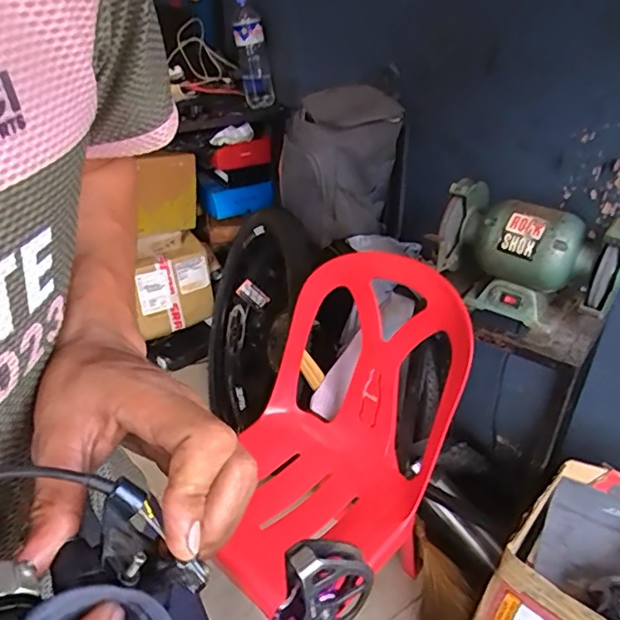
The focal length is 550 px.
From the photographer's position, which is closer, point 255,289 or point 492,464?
point 492,464

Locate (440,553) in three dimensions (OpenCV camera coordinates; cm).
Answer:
(28.6, 53.3, 120.2)

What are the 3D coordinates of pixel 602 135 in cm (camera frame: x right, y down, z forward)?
(49.3, -29.5, 92.6)

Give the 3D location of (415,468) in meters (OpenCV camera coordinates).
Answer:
(0.240, 0.358, 1.243)

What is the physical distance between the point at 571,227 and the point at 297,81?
3.156 ft

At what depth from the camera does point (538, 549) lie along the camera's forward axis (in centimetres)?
97.7

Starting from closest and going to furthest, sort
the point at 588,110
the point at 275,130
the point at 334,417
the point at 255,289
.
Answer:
the point at 588,110, the point at 334,417, the point at 255,289, the point at 275,130

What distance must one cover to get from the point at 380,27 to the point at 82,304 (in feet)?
4.293

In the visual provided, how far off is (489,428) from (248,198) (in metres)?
1.028

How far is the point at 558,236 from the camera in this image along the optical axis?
34.00 inches

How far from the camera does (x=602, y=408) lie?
114.5 cm

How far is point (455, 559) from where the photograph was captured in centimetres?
119.8

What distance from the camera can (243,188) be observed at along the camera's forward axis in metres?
1.789

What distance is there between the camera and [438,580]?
119.6cm

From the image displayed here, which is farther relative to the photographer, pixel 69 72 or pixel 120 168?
pixel 120 168

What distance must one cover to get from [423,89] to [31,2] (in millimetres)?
1213

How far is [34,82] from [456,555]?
1248mm

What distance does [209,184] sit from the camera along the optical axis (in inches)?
70.64

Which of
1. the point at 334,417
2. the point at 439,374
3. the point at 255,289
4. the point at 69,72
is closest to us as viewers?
the point at 69,72

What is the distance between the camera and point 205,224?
181.8 cm

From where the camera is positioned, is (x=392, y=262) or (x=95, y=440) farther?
(x=392, y=262)

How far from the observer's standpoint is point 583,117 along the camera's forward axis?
954mm

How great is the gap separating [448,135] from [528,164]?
23.6cm
